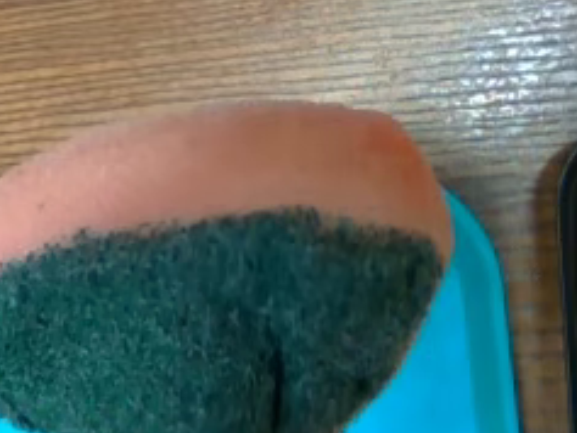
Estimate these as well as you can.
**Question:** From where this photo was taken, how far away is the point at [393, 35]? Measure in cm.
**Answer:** Looks like 29.0 cm.

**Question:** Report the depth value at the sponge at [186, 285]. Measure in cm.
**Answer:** Around 6.7 cm.

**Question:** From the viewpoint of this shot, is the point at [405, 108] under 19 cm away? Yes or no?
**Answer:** no

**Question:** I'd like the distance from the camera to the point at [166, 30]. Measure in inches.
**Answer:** I'd say 12.1 in.

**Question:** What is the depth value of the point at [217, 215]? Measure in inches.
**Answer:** That's 2.6 in.

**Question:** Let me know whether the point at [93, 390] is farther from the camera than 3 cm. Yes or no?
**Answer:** yes

